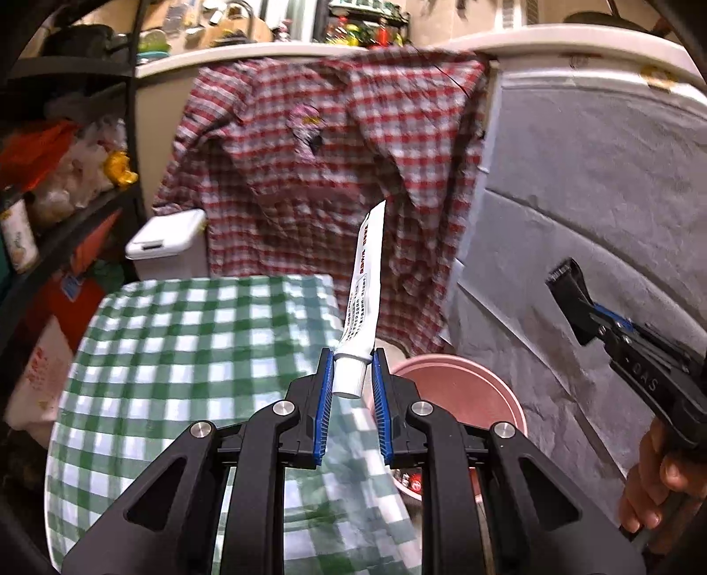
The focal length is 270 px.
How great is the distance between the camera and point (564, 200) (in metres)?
0.270

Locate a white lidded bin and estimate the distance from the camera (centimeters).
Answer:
(168, 243), 52.8 centimeters

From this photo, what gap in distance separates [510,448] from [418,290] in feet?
1.913

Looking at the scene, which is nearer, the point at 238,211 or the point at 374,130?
the point at 374,130

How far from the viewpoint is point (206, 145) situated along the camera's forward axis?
1.912 ft

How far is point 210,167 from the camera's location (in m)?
0.636

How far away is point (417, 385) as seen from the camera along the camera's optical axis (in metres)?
0.438

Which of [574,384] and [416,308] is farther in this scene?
[416,308]

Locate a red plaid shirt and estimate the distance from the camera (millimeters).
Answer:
(318, 155), 604 millimeters

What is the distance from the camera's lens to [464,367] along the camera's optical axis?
421mm

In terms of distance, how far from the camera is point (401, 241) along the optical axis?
1.892 feet

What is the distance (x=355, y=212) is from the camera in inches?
25.09

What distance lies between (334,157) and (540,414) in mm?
670

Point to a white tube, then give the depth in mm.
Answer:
(365, 283), 138 mm

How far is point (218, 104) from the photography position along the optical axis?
20.71 inches

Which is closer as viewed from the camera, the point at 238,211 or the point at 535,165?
the point at 535,165

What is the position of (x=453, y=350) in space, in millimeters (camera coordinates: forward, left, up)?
(554, -215, -135)

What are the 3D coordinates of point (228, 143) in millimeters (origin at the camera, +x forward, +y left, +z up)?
(590, 332, 382)

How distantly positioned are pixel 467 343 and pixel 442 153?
36.0 centimetres

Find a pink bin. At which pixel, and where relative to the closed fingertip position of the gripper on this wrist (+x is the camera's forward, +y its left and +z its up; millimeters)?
(464,394), offset (303, -198, -155)

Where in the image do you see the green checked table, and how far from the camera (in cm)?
(177,354), 32.7 cm

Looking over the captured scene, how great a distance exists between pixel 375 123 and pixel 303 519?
63.1cm
